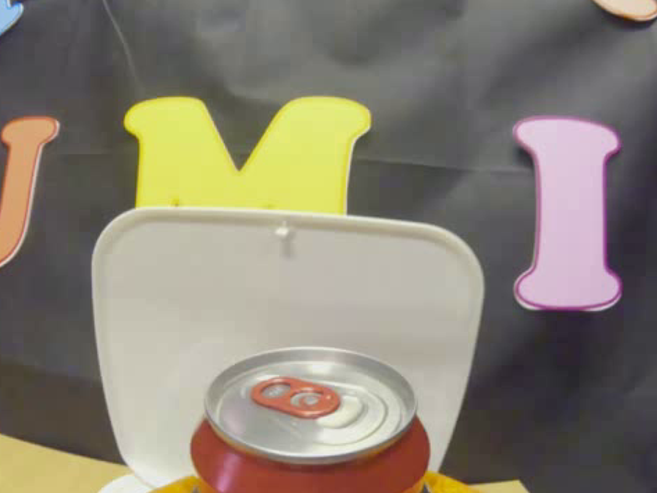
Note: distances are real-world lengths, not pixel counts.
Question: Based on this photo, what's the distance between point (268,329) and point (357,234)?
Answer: 6.8 cm

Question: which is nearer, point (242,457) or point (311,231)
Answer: point (242,457)

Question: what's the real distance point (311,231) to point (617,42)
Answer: 71.5 cm

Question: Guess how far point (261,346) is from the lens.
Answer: 21.3 cm

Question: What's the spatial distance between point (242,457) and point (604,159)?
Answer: 65.6 cm

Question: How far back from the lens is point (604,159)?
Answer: 54.6 cm

